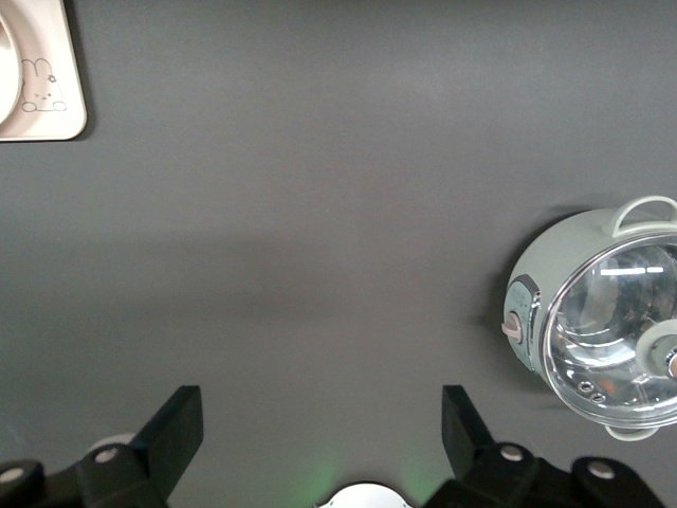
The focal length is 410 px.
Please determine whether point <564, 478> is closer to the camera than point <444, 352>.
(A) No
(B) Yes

B

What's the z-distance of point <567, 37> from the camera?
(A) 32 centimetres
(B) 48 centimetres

B

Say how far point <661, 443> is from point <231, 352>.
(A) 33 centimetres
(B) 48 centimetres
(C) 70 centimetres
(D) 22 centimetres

C

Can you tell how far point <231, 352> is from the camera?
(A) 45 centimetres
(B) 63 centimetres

B

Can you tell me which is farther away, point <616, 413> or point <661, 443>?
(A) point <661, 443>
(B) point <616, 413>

A

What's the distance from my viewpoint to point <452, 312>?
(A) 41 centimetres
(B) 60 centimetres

B

